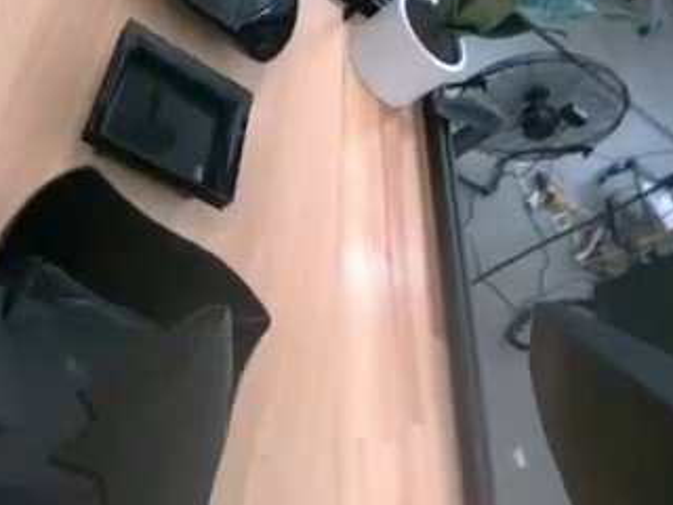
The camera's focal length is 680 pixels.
Operator: Between the spot at (558, 104) and the spot at (247, 335), what's the distance in mm? Roughly is fine.
Robot: approx. 2116 millimeters
Operator: distance camera the spot at (247, 335)
Use mm. Roughly is fine.
Robot: approx. 234 millimeters
Operator: What's the camera depth reading for the spot at (404, 358) in mm? Roughly is fine.
Robot: approx. 563 millimeters
Operator: Where along the depth axis is the spot at (146, 99), counting from the camera in mm? Roughly is fine.
Robot: approx. 266 millimeters
Operator: How far apart, point to point, are the spot at (404, 358) and the spot at (116, 432) in mm? Roughly is fine.
Robot: approx. 509 millimeters
Operator: Work out how far the spot at (116, 432) is from the camera's viewpoint. Use mm. Roughly is fine.
Robot: approx. 64 millimeters
